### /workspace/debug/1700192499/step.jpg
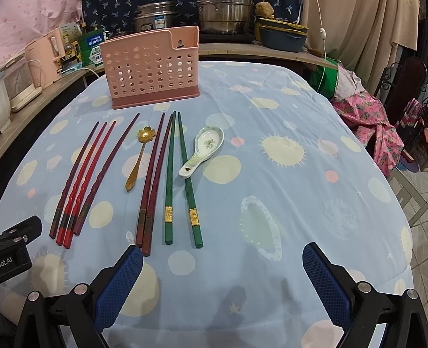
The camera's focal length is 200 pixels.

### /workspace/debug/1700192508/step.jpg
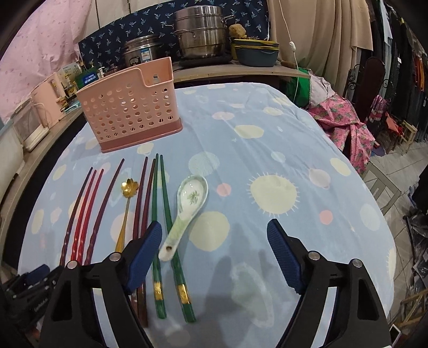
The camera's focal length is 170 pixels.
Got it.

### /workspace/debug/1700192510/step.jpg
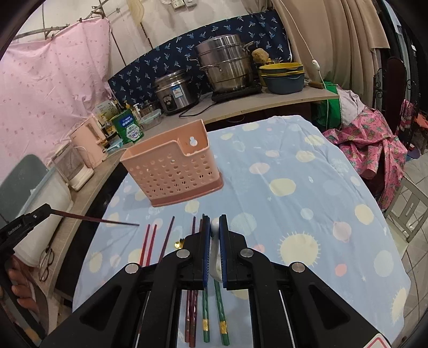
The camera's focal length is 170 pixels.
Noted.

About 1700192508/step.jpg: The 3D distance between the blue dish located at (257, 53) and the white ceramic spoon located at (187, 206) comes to seven hundred sixty-eight millimetres.
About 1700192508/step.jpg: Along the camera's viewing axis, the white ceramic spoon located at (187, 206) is one hundred ninety-five millimetres out.
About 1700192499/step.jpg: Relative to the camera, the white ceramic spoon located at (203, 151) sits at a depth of two hundred fifty-six millimetres.
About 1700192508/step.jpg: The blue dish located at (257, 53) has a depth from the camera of five hundred ninety millimetres.
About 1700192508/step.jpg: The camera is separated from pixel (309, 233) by one hundred sixty millimetres.
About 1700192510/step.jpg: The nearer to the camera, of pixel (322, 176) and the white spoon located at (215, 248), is the white spoon located at (215, 248).
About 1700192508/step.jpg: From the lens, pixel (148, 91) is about two hundred thirty-five millimetres away.
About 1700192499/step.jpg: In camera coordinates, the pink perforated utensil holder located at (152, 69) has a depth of three hundred eighteen millimetres.
